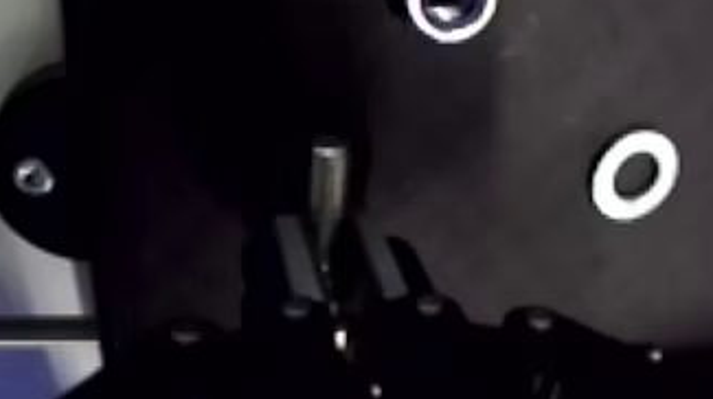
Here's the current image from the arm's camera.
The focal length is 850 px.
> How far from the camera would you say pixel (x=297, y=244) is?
~6.5 inches
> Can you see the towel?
no
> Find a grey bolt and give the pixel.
(x=330, y=176)
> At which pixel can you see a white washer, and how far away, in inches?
(x=635, y=176), 7.8 inches
